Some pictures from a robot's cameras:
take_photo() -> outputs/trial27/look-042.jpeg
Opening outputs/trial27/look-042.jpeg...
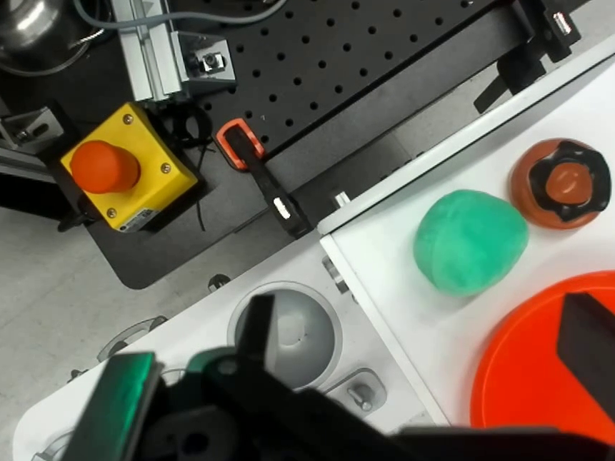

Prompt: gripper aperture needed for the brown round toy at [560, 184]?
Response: 6.1 cm

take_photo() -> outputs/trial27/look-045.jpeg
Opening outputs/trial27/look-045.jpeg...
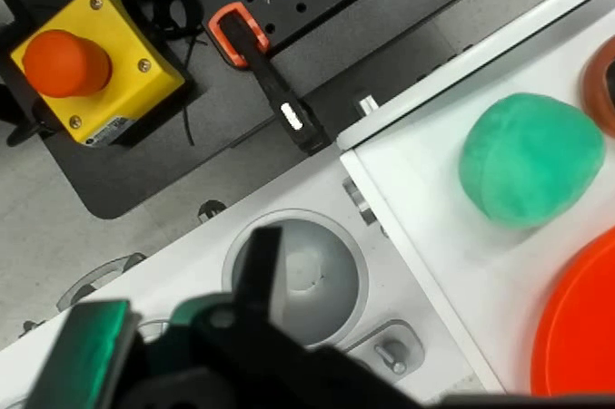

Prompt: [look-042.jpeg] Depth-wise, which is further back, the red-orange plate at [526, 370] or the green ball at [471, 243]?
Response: the red-orange plate

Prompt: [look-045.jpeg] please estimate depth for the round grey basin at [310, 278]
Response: 77.7 cm

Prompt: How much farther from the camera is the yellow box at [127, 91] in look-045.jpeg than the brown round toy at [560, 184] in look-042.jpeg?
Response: 8.2 cm

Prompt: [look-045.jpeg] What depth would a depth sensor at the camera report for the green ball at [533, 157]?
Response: 29.8 cm

